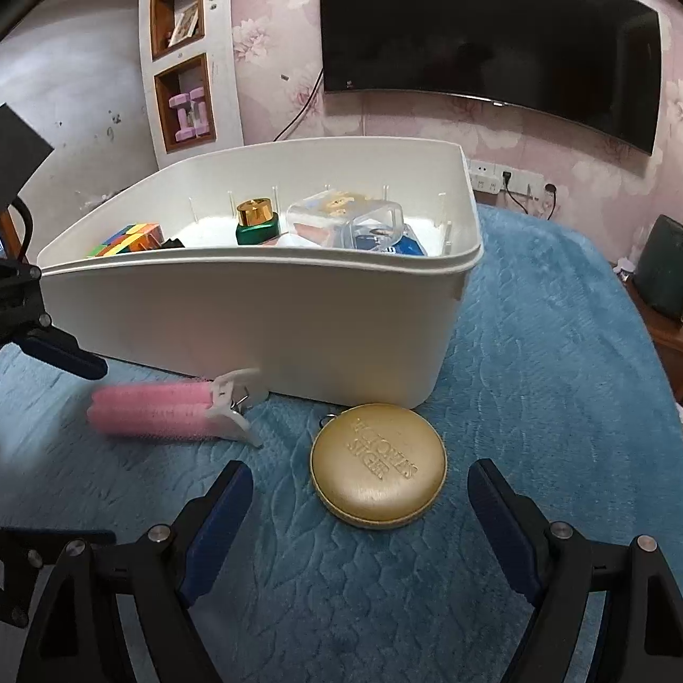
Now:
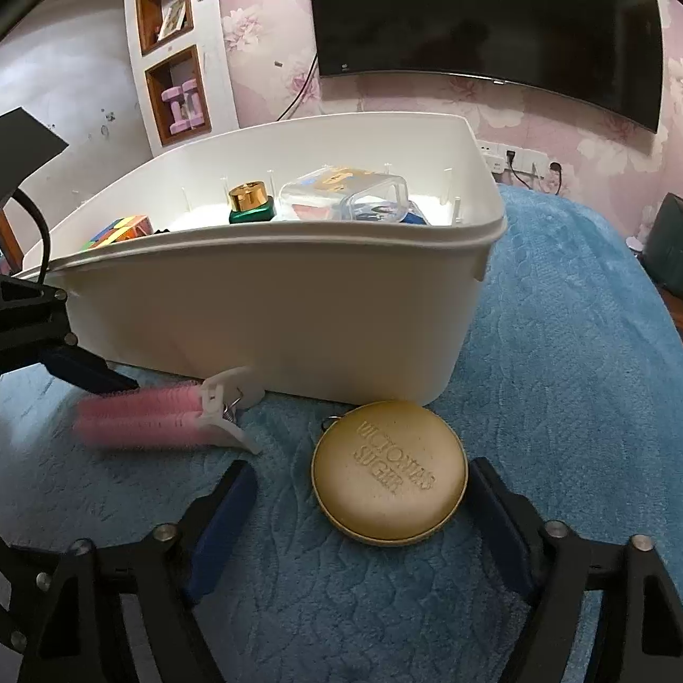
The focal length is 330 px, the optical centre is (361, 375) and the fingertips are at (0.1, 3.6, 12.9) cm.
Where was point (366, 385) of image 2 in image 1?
[359, 390]
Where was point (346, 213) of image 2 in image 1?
[347, 234]
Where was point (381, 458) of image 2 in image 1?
[370, 450]
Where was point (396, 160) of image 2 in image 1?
[394, 183]
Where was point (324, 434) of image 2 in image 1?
[322, 430]
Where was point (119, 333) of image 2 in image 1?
[130, 333]
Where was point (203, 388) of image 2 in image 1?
[214, 384]
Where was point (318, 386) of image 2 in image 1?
[317, 389]
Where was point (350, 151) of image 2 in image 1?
[351, 173]
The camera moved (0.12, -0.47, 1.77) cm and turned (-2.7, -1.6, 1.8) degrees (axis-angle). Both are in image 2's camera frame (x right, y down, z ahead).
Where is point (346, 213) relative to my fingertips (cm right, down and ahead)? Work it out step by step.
In image 1: (347, 234)
Lens distortion: too large to triangulate
Depth by eye: about 15.5 cm
Right of the camera: about -0.8 cm
Down from the camera: about -8.4 cm
Offset = (right, down, depth) - fingertips = (-0.8, -8.4, 15.5) - (0.1, 3.6, 12.9) = (-0.9, -12.0, 2.6) cm
Between the fingers? no
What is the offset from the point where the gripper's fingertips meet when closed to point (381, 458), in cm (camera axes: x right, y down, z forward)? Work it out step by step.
In image 1: (370, 450)
Lens distortion: small
With the camera's turn undone = (370, 450) rotated by (2.7, 1.6, -1.8) degrees = (381, 433)
Parallax in y = 433 - 458 = -25 px
Pixels from centre = 433 - 375 = 58 px
Depth = (focal length * move down - pixels from centre * move ahead) / parallax = (330 * (-0.47) - 58 * 1.77) / (-25) = (-155.1 - 102.66) / (-25) = -257.76 / (-25) = 10.3 cm
Right of the camera = (x - centre x) * depth / focal length = (381 - 361) * 10.3 / 330 = 0.6 cm
Down from the camera = (y - centre y) * depth / focal length = (458 - 375) * 10.3 / 330 = 2.6 cm
Offset = (right, down, depth) - fingertips = (0.6, 2.6, 10.3) - (0.1, 3.6, 12.9) = (0.5, -1.0, -2.6) cm
Between the fingers? maybe
